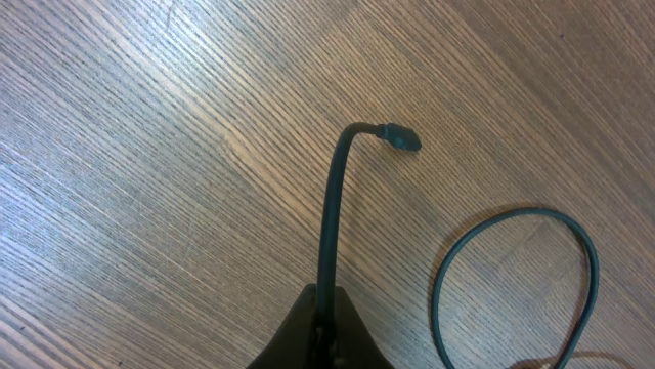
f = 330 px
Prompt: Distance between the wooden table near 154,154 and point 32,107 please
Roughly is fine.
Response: I'd say 55 millimetres.

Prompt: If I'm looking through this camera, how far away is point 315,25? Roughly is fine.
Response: Around 163 millimetres.

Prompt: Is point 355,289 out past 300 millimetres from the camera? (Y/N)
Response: N

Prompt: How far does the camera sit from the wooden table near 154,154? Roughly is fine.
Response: Close to 160 millimetres.

